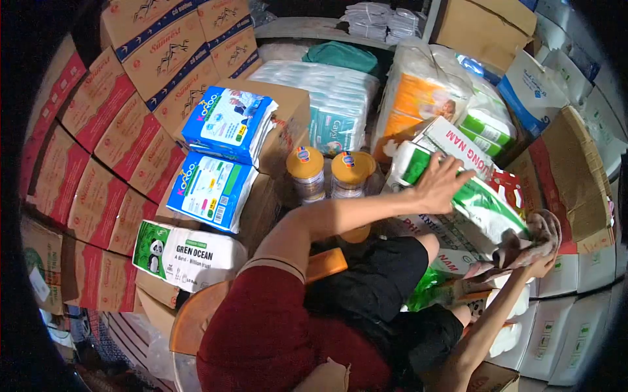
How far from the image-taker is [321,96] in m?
0.959

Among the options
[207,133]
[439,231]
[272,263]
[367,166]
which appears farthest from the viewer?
[367,166]

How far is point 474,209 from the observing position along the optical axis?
31.9cm

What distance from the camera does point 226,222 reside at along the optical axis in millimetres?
441

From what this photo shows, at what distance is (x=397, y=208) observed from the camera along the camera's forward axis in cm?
32.9

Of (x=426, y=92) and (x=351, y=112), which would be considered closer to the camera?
(x=426, y=92)

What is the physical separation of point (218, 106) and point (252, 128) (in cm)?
12.4

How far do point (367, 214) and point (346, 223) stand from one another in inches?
1.46

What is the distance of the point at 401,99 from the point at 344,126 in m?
0.326

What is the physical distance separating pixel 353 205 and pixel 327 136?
0.747m

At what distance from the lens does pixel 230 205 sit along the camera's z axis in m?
0.449

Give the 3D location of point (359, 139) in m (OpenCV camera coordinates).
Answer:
(0.170, -0.317, 1.054)

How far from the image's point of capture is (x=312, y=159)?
69.3 cm

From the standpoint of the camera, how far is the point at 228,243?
44.1 centimetres

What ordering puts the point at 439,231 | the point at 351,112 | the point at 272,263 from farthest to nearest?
1. the point at 351,112
2. the point at 439,231
3. the point at 272,263

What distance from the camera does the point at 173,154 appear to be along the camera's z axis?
75.1 centimetres

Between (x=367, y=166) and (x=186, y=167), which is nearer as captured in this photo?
(x=186, y=167)

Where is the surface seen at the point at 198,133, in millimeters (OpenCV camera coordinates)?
(-333, -166, 421)

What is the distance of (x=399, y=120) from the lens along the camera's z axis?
0.785m

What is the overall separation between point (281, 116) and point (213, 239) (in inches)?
19.80

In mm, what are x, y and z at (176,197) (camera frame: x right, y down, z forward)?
(-395, -1, 419)

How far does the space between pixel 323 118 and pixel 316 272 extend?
2.527 feet

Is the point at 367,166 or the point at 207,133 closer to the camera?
the point at 207,133
